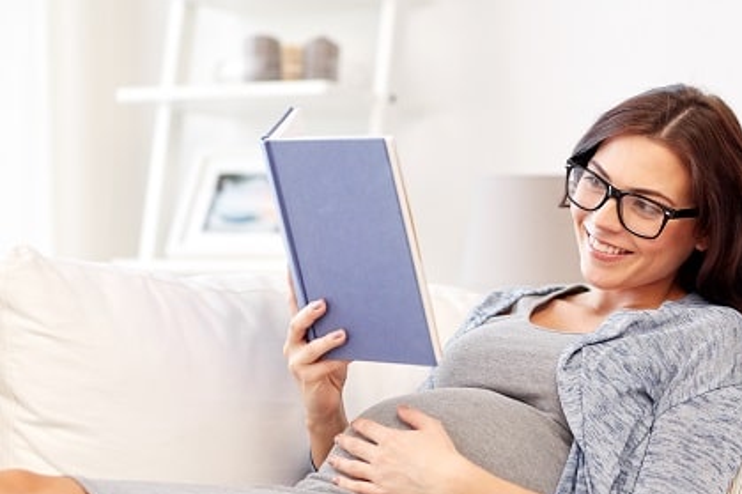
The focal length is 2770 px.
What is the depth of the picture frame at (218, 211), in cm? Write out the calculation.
Opposite edges: (166, 244), (284, 244)
Actual span ≈ 20.5 cm
Span in the image = 284 - 166 = 118 px
Depth = focal length * actual span / span in the image = 2770 * 20.5 / 118 = 481.2 cm
